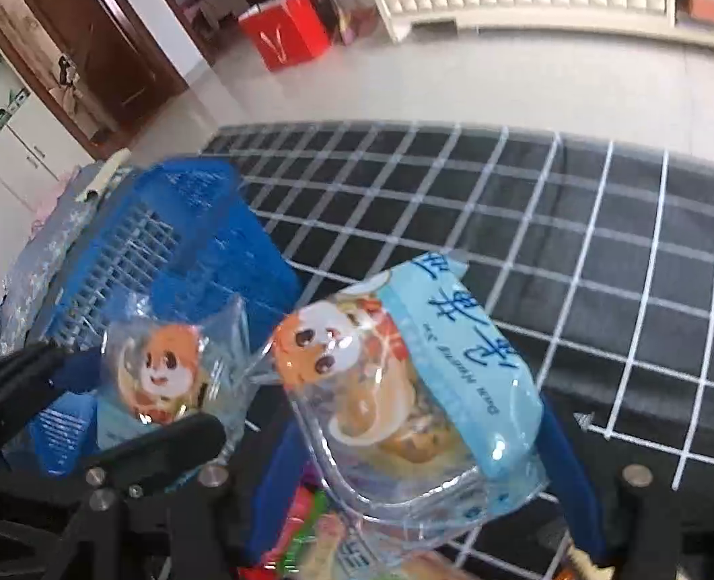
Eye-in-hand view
Relative to the camera, point <462, 236> is deeper than the basket @ <188, 247> by 7.4 cm.
In this image, the depth of point <186, 426> is roughly 11.9 cm.
Measured from the camera, point <367, 437> is 10.0 cm away.
From the viewpoint of this photo, point <629, 369> is 20.4 cm away.
A straight line from the basket @ <188, 247> to point <675, 51> would be 146.5 cm long.
Measured from the camera, point <605, 193> is 27.2 cm away.
When point <376, 521> and point <675, 51> are compared by camera distance, the farther is point <675, 51>.
